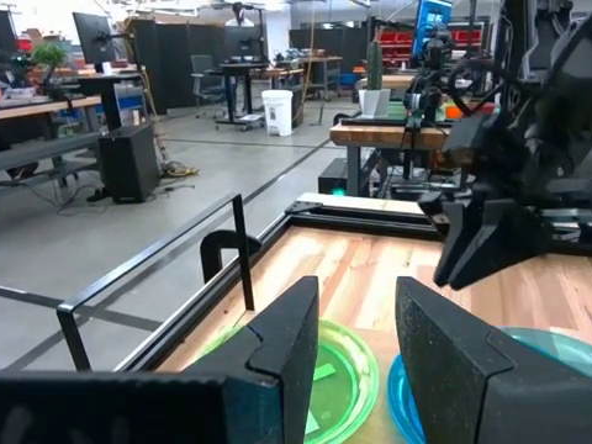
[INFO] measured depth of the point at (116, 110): 12.6 ft.
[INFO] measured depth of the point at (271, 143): 16.8 ft.
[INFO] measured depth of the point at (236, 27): 17.6 ft.
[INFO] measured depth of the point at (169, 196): 11.5 ft.
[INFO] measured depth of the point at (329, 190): 7.3 ft.
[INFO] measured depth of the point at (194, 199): 11.2 ft.
